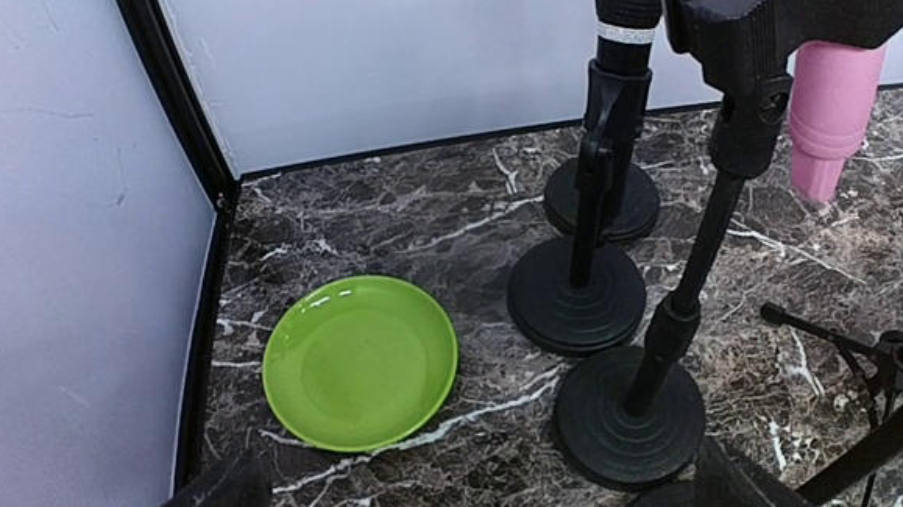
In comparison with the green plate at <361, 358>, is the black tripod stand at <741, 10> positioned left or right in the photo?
Right
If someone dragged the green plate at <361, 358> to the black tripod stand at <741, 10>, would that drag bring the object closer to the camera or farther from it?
Closer
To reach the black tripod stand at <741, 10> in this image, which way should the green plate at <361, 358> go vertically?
Up
